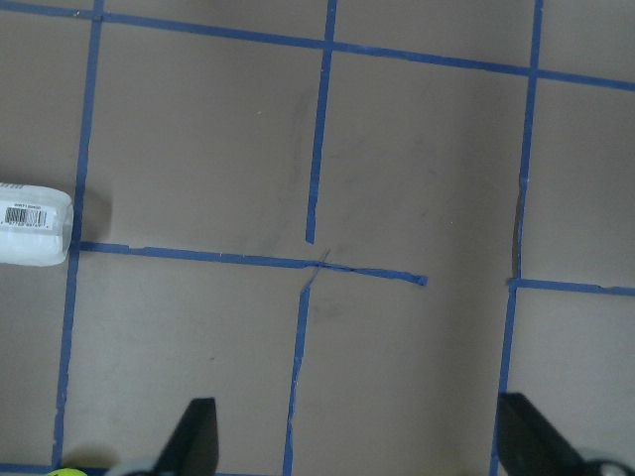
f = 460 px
Q: The spot at (556, 160) — depth? Answer in a sentence.
A: The depth is 52.9 centimetres.
Q: Give the 3D distance separating the spot at (304, 166) and the spot at (13, 50). Tell me briefly.
A: Close to 32.2 centimetres.
Q: Give me the direct distance from the spot at (224, 217) to the spot at (556, 160). Tell me briefly.
A: Roughly 38.2 centimetres in a straight line.
Q: Need depth of the spot at (304, 166) from the camera. Tell me briefly.
A: Roughly 50.3 centimetres.
Q: Checking: how far is the spot at (191, 71) from my camera right now? Answer in a sentence.
A: The depth is 48.9 centimetres.
Q: What's the camera depth reading for the spot at (309, 384)? Tell me briefly.
A: Roughly 51.2 centimetres from the viewpoint.
Q: Report the point-to-point distance between the spot at (191, 71) and the spot at (243, 299). Tell me briefly.
A: roughly 25.0 centimetres
Q: In this picture, how far from the camera is the spot at (243, 299)? Tell me briefly.
A: Close to 50.2 centimetres.
